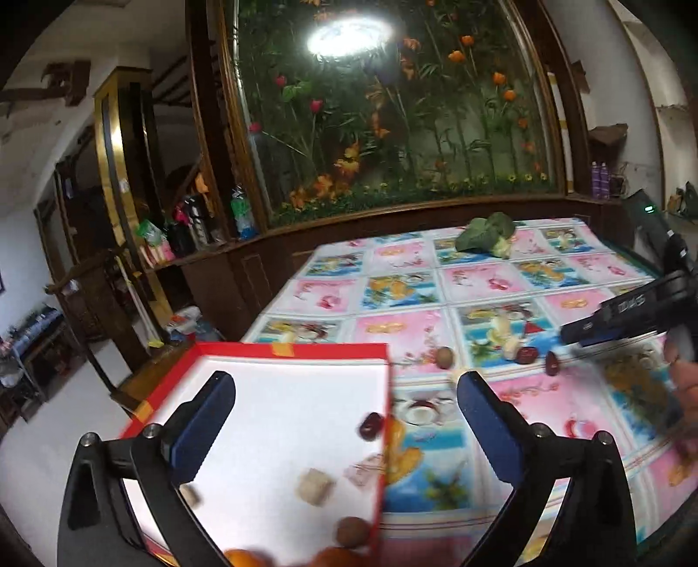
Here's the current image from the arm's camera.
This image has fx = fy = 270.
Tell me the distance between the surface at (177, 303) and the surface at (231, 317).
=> 67.3 centimetres.
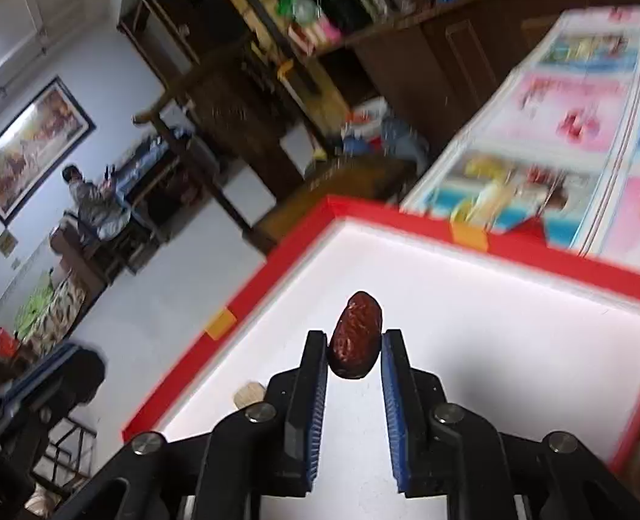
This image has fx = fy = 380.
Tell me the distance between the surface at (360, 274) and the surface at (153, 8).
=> 388.1 centimetres.
